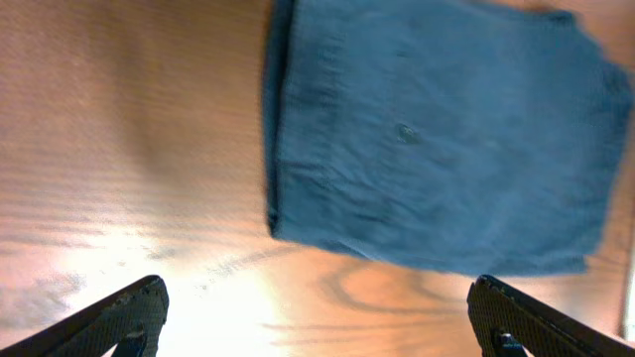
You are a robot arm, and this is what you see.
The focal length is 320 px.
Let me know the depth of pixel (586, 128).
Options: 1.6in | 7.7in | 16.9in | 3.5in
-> 16.9in
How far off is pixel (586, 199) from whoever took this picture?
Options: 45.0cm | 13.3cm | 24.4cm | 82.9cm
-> 45.0cm
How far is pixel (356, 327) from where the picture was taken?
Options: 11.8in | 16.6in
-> 11.8in
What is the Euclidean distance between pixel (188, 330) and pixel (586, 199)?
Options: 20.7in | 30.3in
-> 20.7in
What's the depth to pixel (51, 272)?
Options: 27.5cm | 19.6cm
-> 19.6cm
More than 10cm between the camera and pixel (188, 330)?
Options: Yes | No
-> Yes
